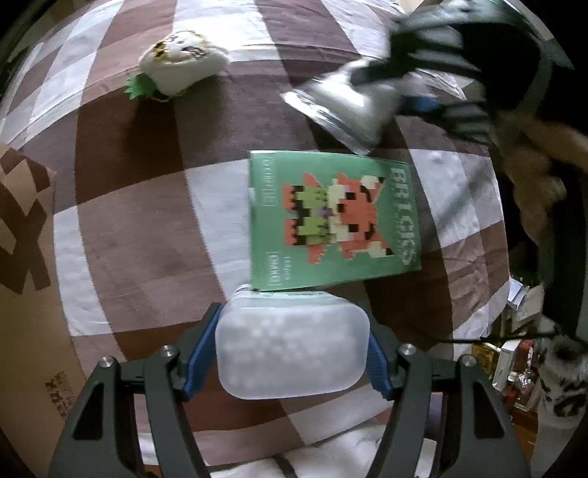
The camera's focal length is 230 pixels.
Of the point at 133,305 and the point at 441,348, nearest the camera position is the point at 133,305.
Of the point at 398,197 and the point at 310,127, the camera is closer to the point at 398,197.
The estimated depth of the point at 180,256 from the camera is 15 cm.
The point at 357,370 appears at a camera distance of 9 cm.
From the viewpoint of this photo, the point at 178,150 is 15 cm away.
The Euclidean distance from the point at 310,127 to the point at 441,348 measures 28 cm.
